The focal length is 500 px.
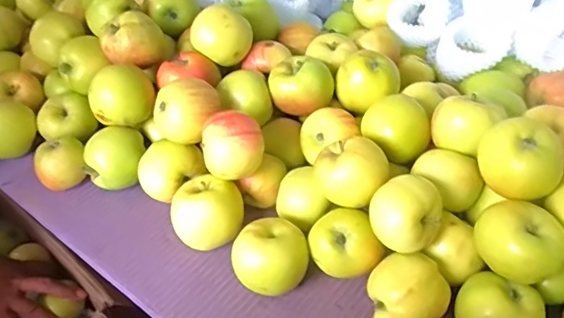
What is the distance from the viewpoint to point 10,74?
2.001 feet

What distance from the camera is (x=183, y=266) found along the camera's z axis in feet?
1.544

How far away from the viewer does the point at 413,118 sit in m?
0.455

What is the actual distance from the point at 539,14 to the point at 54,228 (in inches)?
23.27

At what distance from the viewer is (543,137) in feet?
1.260

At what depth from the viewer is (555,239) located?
37.1 cm

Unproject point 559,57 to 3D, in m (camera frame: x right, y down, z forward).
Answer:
(0.306, -0.112, 0.553)

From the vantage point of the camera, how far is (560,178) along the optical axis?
1.279ft

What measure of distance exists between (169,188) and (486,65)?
38.5 cm

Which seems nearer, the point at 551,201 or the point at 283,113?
the point at 551,201

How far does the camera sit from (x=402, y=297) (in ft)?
1.275

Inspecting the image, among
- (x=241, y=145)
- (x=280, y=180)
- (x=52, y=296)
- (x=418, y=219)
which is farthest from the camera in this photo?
(x=52, y=296)

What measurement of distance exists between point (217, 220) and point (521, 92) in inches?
14.87

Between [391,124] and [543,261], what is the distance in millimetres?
166

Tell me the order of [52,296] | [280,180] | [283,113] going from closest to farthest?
[280,180] → [283,113] → [52,296]

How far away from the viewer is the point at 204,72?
52.7 centimetres

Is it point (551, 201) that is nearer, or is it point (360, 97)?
point (551, 201)

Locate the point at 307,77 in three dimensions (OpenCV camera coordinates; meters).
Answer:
(0.026, -0.083, 0.512)

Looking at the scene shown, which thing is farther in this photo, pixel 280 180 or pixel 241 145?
pixel 280 180

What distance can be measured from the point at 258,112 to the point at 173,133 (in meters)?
0.093

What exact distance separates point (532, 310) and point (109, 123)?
16.74 inches

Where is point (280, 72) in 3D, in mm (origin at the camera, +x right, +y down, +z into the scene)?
(-1, -90, 520)

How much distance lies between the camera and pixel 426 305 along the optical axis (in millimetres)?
388
